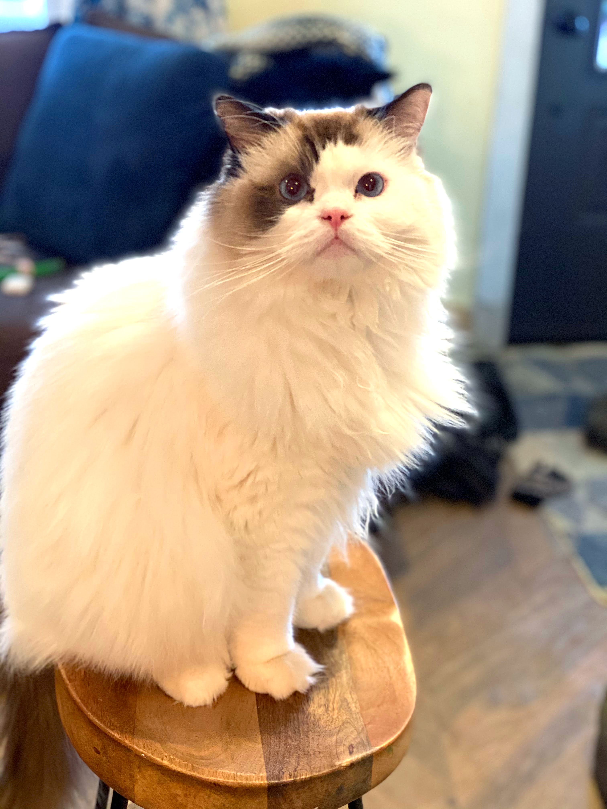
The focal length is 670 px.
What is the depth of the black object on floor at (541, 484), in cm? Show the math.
Edges: (522, 502), (557, 469)
Physical size ≈ 15.9 cm
Apparent size = √((557 - 522)² + (502 - 469)²) = 48 px
Distance from the camera = focal length · physical size / apparent size = 670 · 15.9 / 48 = 221.9 cm
